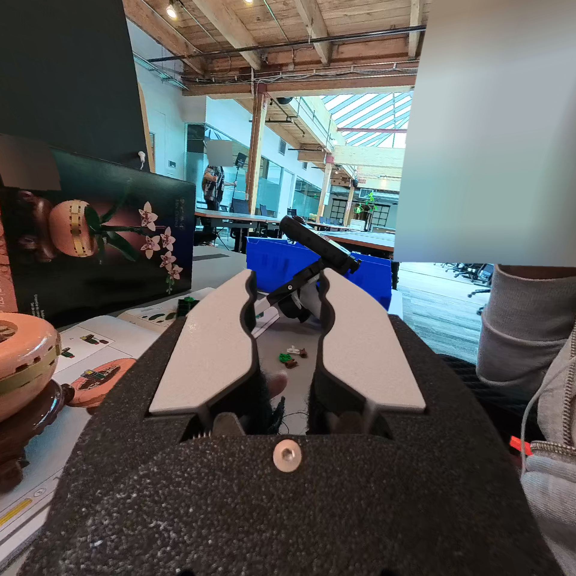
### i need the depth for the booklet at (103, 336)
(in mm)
~260 mm

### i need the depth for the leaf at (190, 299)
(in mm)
~373 mm

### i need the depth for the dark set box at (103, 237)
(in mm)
~295 mm

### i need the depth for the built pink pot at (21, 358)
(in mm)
~126 mm

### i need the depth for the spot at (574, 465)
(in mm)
~138 mm

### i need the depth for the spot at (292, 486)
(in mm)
~45 mm

